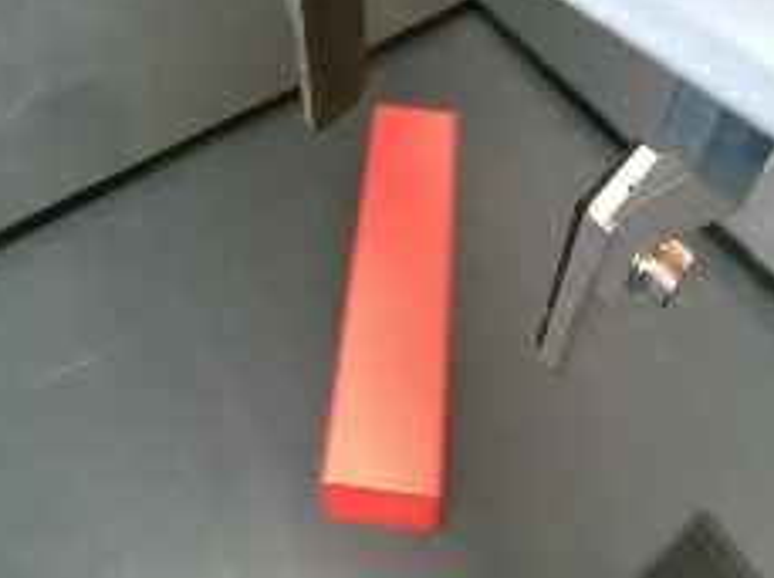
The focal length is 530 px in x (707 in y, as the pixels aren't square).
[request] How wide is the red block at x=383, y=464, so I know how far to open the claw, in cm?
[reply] roughly 3.9 centimetres
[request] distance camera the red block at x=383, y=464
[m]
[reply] roughly 0.177 metres
